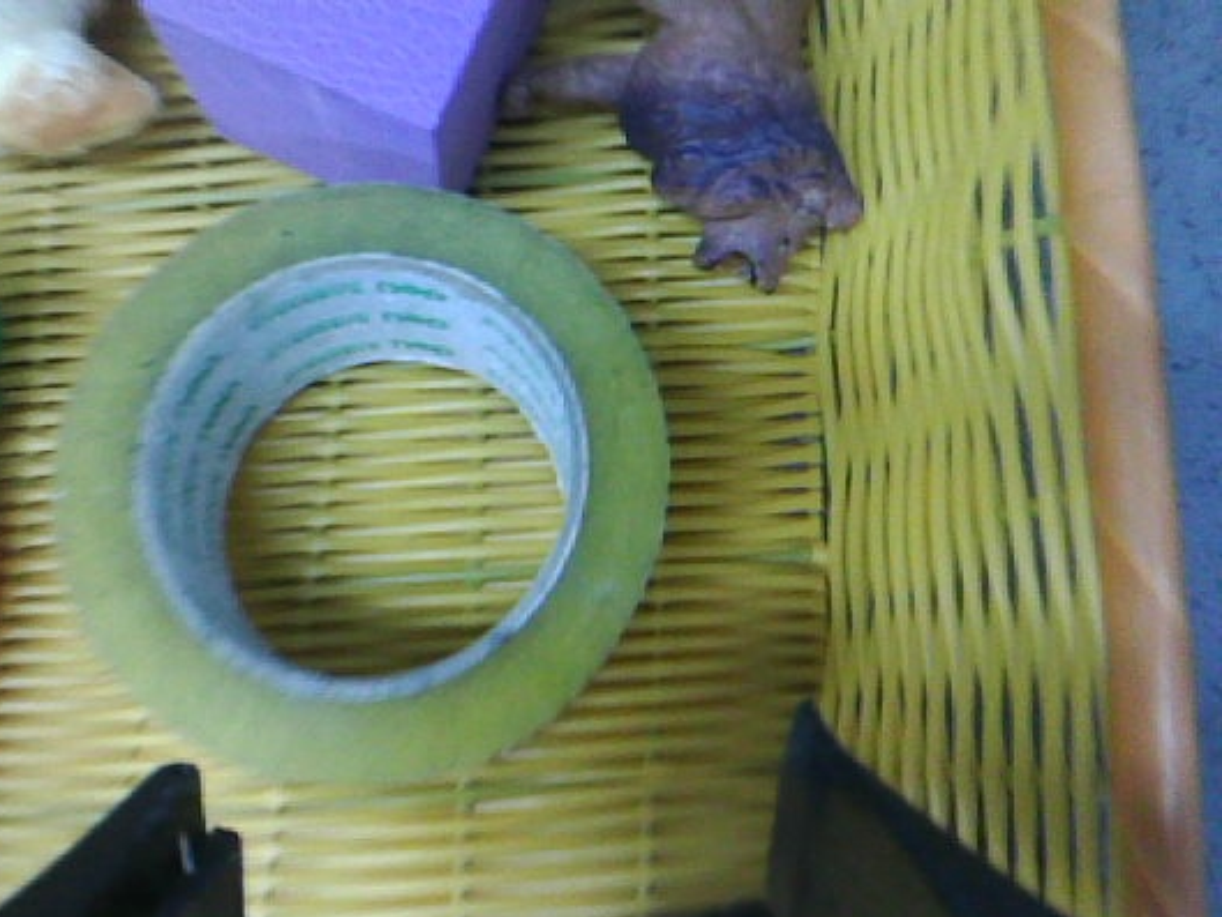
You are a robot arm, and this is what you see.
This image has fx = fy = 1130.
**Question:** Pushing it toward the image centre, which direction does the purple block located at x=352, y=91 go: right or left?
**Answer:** Right.

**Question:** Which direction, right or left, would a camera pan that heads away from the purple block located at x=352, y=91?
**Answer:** Right.

